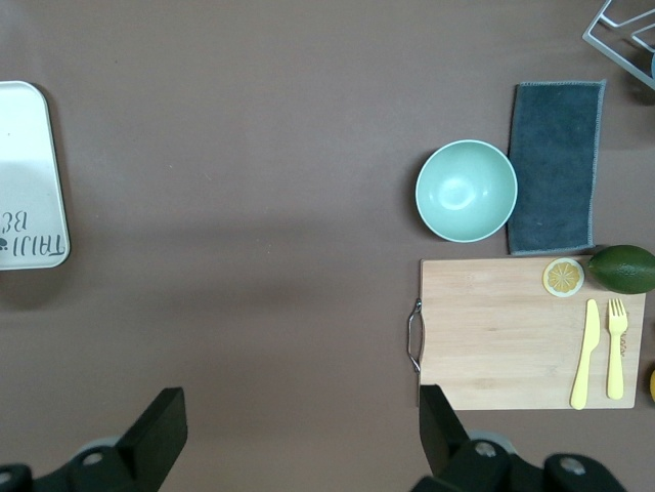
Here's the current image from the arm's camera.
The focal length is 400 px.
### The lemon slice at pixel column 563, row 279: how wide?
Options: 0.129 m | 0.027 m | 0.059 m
0.059 m

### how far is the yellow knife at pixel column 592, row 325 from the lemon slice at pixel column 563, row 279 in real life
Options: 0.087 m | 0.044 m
0.087 m

